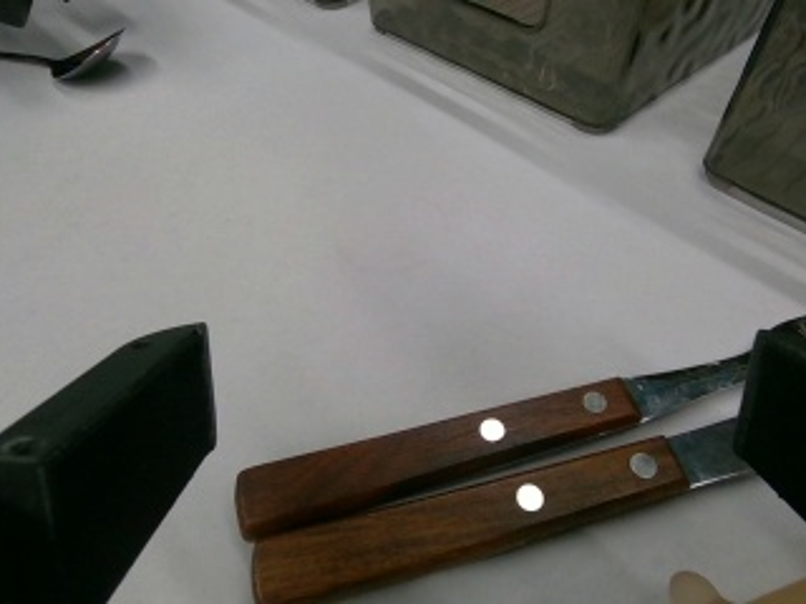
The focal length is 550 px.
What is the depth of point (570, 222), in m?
0.19
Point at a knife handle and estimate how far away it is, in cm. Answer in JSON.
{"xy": [306, 489], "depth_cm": 12.2}
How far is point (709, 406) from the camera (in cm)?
14.0
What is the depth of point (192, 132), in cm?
23.5
